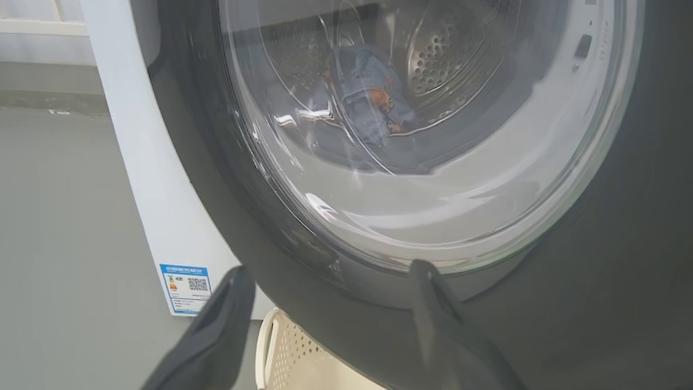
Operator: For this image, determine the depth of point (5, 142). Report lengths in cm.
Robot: The depth is 93.3 centimetres.
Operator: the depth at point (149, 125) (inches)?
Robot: Approximately 15.9 inches.
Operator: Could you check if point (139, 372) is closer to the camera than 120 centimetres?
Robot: Yes
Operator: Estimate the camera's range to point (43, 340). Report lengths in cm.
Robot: 54.0 centimetres or so.
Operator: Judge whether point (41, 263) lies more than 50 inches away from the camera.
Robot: No
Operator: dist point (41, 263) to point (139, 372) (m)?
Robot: Around 0.321 metres.
